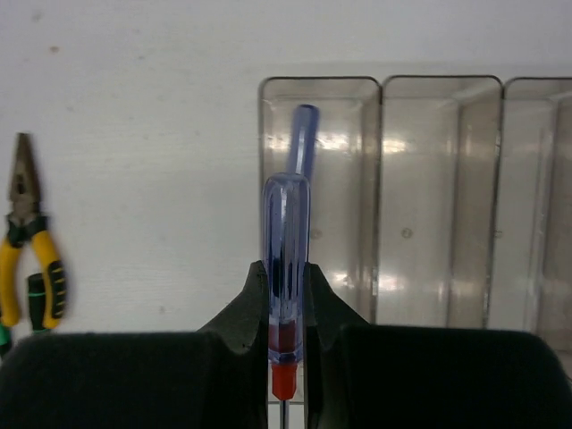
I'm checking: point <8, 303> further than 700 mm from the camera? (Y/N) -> N
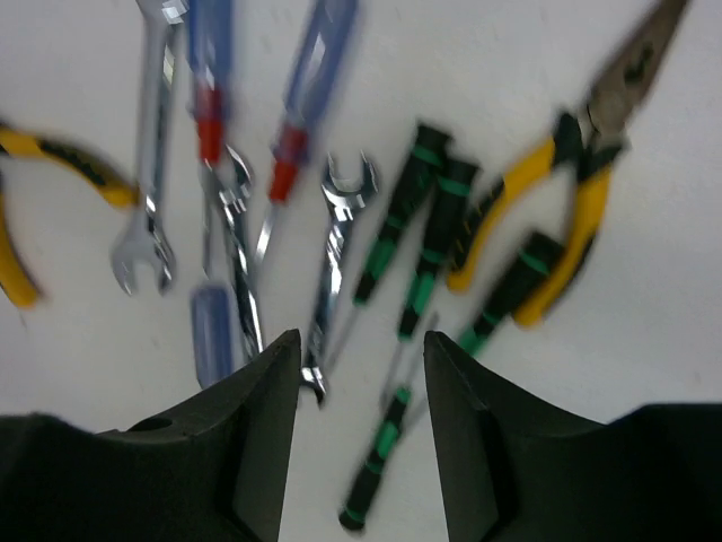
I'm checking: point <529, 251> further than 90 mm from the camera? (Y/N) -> Y
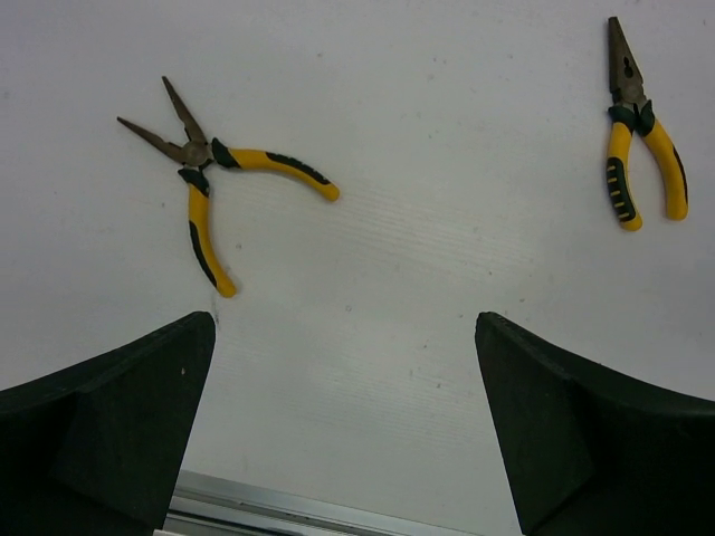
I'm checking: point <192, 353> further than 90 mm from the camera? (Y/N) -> Y
